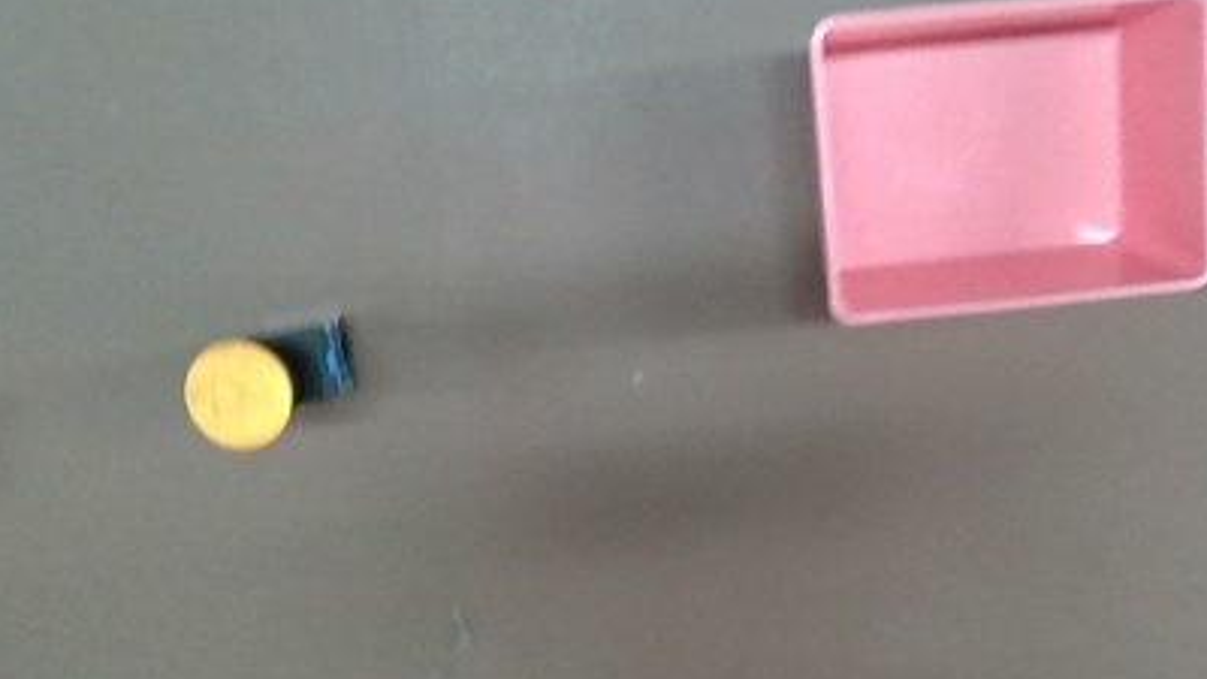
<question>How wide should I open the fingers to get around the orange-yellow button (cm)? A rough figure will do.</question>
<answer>4 cm.</answer>
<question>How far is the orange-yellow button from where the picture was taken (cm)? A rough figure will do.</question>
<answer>41 cm.</answer>
